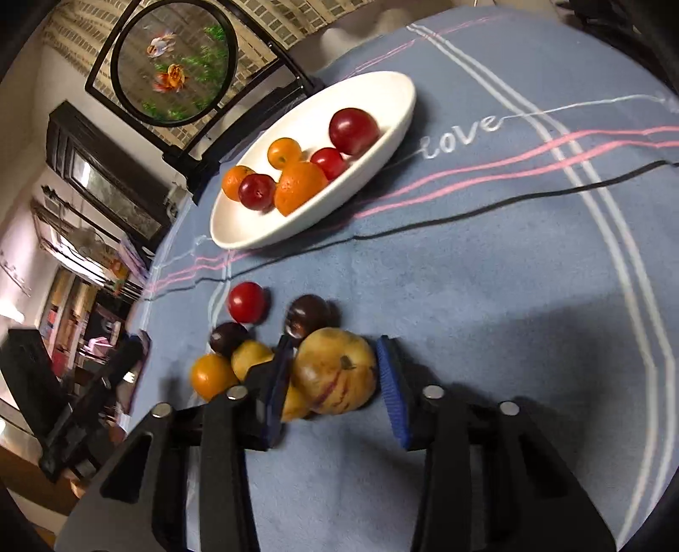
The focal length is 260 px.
depth at pixel (167, 166) - 49.9 in
viewer distance to pixel (255, 270) - 8.9 in
pixel (411, 82) compared to pixel (164, 145), nearer - pixel (411, 82)
nearer to lens (pixel (345, 218) / pixel (303, 325)) - pixel (303, 325)
